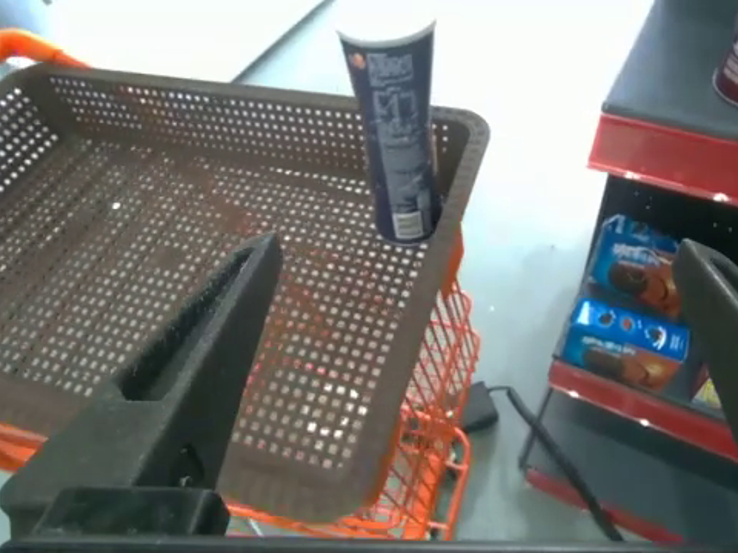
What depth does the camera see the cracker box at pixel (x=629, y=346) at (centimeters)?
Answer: 59.2 centimeters
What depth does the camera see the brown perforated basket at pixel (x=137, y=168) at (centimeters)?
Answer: 55.8 centimeters
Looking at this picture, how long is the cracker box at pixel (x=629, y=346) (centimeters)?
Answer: 12.9 centimeters
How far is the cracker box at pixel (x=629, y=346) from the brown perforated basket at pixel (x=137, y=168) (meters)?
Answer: 0.600 meters
